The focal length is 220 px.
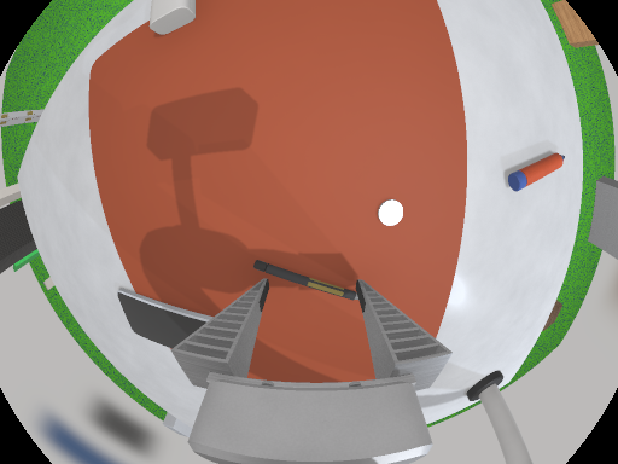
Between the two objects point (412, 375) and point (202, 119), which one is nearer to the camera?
point (412, 375)

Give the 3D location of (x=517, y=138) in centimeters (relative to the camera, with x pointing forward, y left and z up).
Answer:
(11.3, -18.5, 8.3)

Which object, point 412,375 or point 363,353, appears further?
point 363,353

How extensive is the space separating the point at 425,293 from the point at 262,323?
149mm

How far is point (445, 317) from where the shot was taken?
180mm

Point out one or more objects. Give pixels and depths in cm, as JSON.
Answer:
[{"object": "marker", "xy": [535, 172], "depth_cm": 10.8}, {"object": "pen", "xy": [304, 280], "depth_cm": 15.4}, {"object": "coin", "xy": [390, 212], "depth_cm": 13.9}, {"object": "phone", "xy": [159, 319], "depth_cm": 17.6}]

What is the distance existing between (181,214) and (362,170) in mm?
134

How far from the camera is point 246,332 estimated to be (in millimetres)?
101

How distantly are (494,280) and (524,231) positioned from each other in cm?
6.3

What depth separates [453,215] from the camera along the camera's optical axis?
5.55 inches

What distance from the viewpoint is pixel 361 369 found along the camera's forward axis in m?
0.207

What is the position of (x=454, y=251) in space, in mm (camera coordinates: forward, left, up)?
(152, -122, -17)

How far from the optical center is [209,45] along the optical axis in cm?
9.8

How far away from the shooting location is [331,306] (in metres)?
0.171

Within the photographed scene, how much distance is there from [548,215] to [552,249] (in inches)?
2.55

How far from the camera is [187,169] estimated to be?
0.430 ft

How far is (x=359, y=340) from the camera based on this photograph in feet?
0.614
